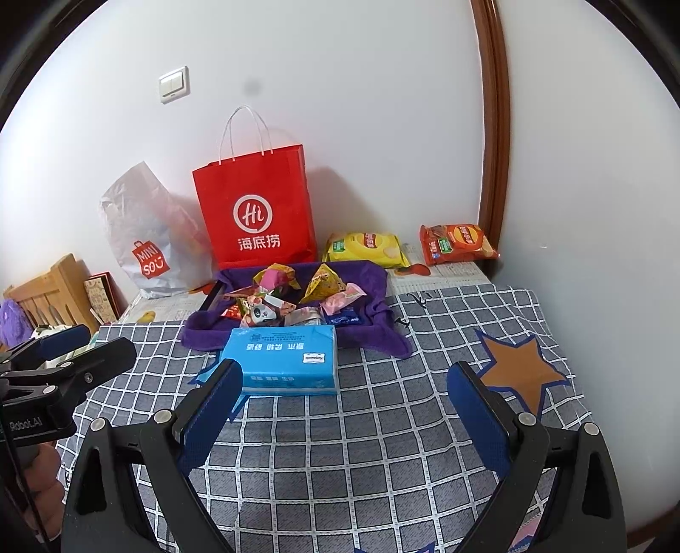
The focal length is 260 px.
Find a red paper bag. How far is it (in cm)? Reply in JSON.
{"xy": [253, 198], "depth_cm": 47.4}
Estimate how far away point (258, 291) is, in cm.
50.4
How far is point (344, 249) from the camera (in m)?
0.571
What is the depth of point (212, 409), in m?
0.079
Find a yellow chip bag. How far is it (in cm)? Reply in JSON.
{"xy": [378, 248], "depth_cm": 57.9}
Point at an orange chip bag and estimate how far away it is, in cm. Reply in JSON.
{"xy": [445, 243], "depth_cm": 58.4}
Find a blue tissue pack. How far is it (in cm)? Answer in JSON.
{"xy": [279, 360], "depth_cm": 31.0}
